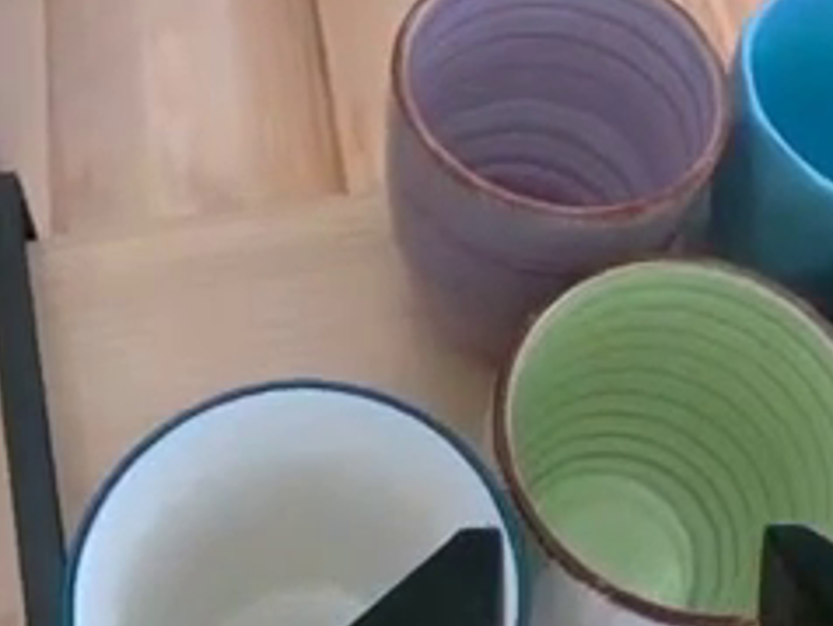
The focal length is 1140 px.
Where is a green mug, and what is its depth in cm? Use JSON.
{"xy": [691, 435], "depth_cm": 28.8}
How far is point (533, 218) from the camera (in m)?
0.27
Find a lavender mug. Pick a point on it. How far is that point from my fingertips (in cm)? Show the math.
Where the fingertips would meet: at (646, 565), depth ≈ 10.9 cm
Lavender mug: at (558, 68), depth ≈ 32.6 cm
Ahead = object depth − fingertip depth = 32.6 − 10.9 = 21.7 cm
Right of the fingertips ≈ -0.4 cm
Down from the fingertips ≈ -10.6 cm
Straight-line distance = √(ahead² + right² + down²) = √(21.7² + (-0.4)² + (-10.6)²) = 24.2 cm
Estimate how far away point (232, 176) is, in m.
0.55
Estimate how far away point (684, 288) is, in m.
0.26
